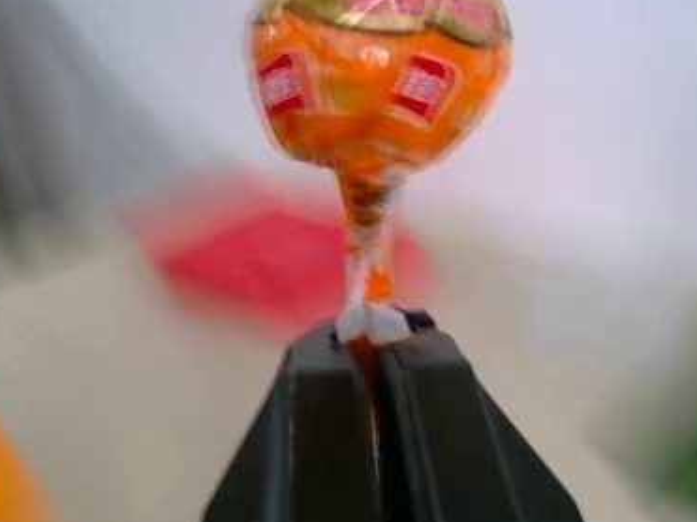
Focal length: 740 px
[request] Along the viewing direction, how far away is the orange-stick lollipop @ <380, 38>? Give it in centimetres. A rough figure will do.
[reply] ~10 centimetres
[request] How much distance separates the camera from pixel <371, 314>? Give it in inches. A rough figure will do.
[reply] ~4 inches
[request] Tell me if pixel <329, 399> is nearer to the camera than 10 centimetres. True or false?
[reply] true
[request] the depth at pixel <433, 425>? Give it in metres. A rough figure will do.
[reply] ~0.07 metres
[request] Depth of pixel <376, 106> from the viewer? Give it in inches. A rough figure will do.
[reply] ~4 inches
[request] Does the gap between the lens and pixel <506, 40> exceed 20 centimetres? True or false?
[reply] false
